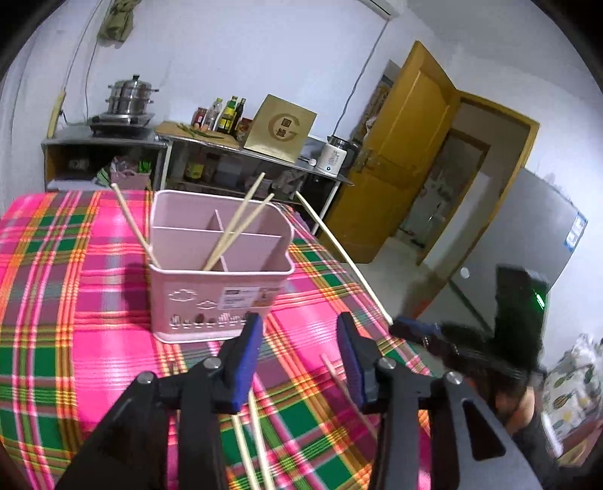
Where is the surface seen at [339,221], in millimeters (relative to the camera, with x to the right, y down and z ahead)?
(303, -279, 1678)

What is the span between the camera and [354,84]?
1.358 metres

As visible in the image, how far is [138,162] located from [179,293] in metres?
1.074

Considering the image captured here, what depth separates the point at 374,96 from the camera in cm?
146.7

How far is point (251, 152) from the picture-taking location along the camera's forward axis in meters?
1.074

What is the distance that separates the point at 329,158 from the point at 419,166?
97.8 cm

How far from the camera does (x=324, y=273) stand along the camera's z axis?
465 mm

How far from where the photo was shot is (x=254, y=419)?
0.631ft

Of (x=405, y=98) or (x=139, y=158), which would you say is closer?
(x=139, y=158)

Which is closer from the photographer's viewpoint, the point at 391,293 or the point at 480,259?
the point at 480,259

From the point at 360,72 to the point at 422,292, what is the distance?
2.271m

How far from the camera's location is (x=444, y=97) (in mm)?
1241

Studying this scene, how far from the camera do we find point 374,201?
1.728 meters

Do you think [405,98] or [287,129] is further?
[405,98]

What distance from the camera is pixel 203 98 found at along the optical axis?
1097 millimetres

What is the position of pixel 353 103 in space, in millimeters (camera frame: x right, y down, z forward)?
(428, -1206, 1473)

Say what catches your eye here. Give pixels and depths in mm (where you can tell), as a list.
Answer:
- steel counter (189, 140): 862 mm
- yellow door (400, 151): 1485 mm
- kettle (334, 155): 1245 mm
- brown box (281, 128): 1036 mm
- pink divided utensil holder (222, 271)
- plaid tablecloth (75, 264)

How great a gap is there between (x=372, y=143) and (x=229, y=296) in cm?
150.3
